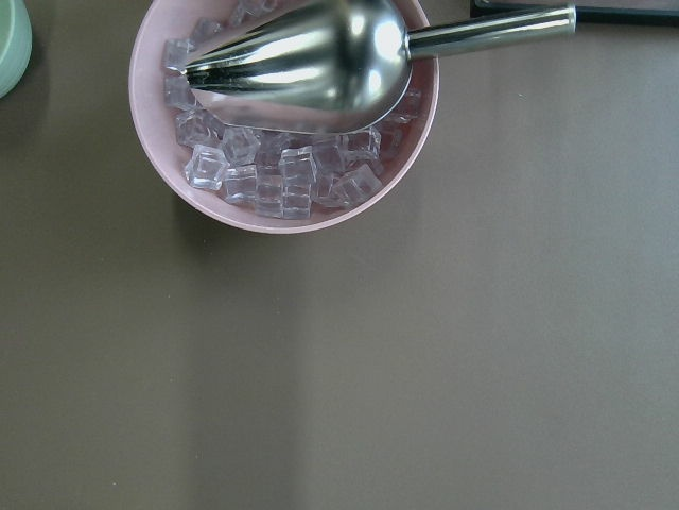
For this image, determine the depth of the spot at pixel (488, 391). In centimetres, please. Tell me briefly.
From the viewpoint of this photo, the spot at pixel (488, 391) is 39.0 centimetres away.
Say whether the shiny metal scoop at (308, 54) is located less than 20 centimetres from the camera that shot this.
no
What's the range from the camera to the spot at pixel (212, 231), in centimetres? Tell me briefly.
The spot at pixel (212, 231) sits 40.5 centimetres from the camera.
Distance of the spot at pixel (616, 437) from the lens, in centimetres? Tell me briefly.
In this image, the depth of the spot at pixel (616, 437) is roughly 38.4 centimetres.
